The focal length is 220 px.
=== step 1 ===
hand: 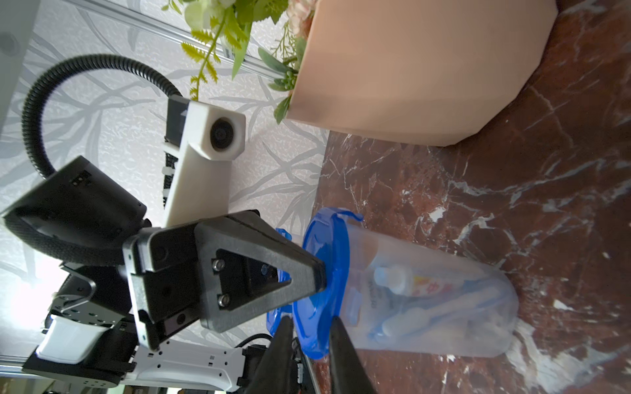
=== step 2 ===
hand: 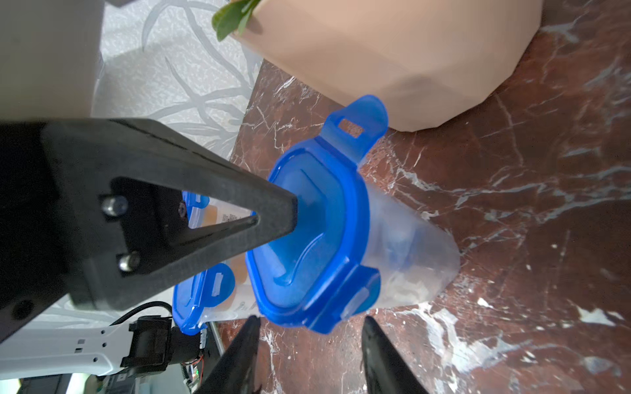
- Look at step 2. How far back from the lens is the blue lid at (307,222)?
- Approximately 10.2 centimeters.
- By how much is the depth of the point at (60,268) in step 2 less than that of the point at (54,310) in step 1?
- 12.6 centimeters.
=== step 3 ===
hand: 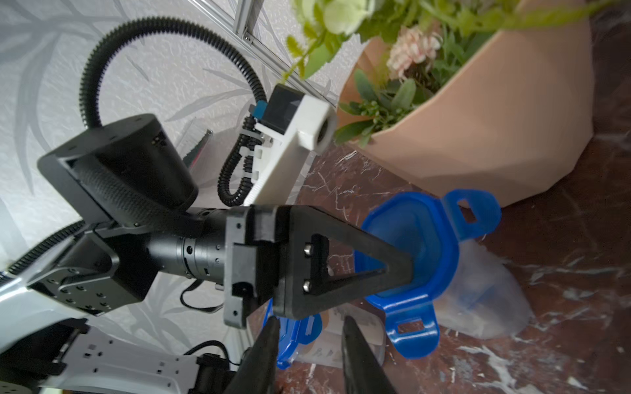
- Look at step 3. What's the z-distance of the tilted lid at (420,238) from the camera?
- Approximately 14.9 centimeters.
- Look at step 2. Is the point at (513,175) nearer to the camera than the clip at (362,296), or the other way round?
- The clip at (362,296).
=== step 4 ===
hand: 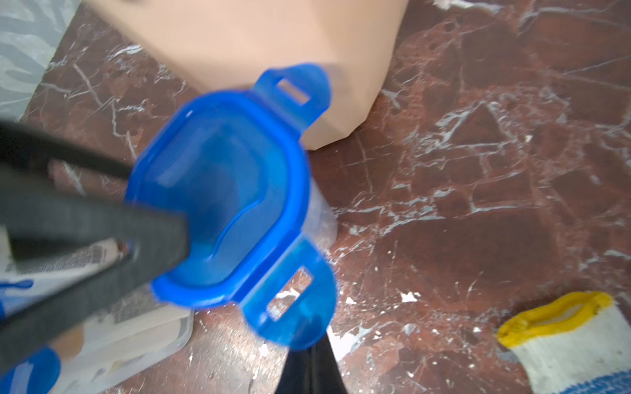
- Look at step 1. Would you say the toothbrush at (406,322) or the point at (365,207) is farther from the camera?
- The point at (365,207).
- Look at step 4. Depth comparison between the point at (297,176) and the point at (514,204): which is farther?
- The point at (514,204).
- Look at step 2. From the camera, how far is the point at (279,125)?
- Approximately 47.6 centimeters.
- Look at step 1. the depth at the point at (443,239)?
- Approximately 23.2 centimeters.
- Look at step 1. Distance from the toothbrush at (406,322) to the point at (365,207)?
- Approximately 29.0 centimeters.
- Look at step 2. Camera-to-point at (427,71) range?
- Approximately 14.7 centimeters.
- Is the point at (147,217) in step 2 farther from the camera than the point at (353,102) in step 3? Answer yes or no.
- No.
